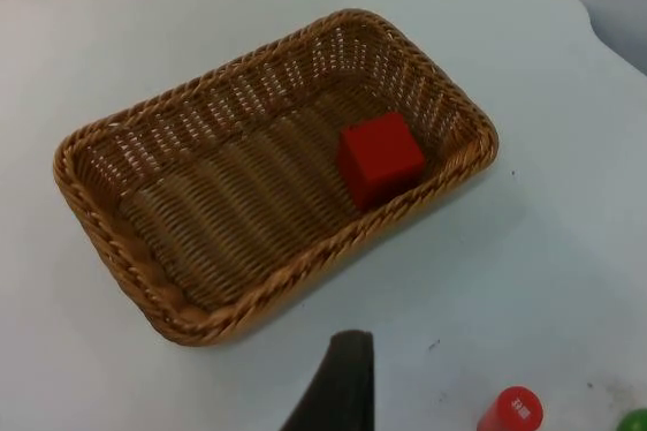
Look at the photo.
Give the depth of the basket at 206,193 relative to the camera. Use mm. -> 546 mm
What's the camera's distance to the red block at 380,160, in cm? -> 51.3 cm
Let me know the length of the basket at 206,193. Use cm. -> 29.3 cm
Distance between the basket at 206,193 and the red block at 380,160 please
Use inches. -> 5.5 in
